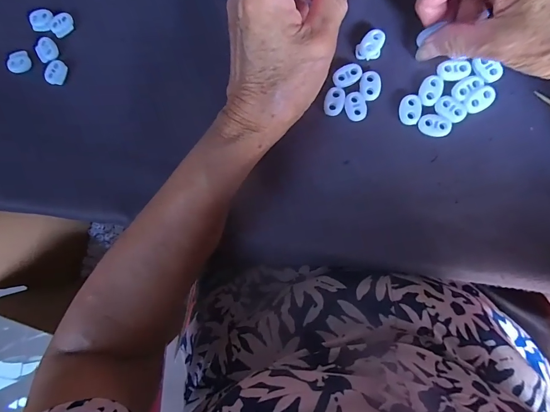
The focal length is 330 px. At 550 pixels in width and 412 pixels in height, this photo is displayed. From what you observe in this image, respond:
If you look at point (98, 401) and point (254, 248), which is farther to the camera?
point (254, 248)

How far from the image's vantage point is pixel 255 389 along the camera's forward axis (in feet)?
0.656

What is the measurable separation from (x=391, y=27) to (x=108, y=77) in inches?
10.21

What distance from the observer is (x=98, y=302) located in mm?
230

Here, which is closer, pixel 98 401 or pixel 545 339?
pixel 98 401

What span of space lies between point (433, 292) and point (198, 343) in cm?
21.2

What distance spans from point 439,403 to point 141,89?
34.8cm

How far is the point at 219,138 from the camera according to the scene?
21.5cm

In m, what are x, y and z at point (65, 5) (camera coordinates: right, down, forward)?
(-0.194, -0.186, 0.287)

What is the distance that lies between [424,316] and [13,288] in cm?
73.2

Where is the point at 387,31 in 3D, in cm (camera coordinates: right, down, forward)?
(8.7, -13.7, 26.8)

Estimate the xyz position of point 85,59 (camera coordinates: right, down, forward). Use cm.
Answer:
(-18.2, -14.1, 30.0)

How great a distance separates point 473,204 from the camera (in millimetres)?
260

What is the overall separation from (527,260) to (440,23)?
7.24 inches

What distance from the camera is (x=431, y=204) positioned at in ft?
0.853

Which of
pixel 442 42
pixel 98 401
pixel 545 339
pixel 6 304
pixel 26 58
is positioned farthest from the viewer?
pixel 6 304

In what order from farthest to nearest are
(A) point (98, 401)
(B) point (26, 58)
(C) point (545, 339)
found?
(C) point (545, 339) → (B) point (26, 58) → (A) point (98, 401)

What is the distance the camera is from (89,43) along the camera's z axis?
29.8cm

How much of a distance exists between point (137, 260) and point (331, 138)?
175mm

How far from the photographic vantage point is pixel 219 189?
0.221 metres

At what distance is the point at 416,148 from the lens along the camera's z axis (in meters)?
0.261

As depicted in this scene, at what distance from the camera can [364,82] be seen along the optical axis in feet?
0.865

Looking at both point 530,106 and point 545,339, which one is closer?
point 530,106
